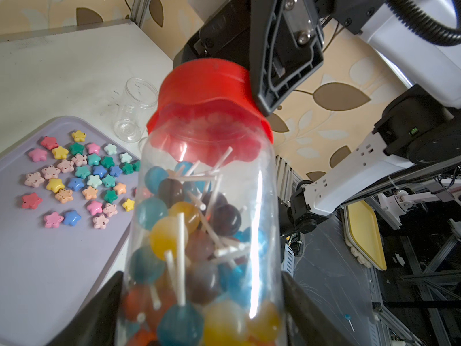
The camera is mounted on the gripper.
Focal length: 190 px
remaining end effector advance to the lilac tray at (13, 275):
4.1 in
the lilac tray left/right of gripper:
Left
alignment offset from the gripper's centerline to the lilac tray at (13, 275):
Left 9.7 in and down 5.4 in
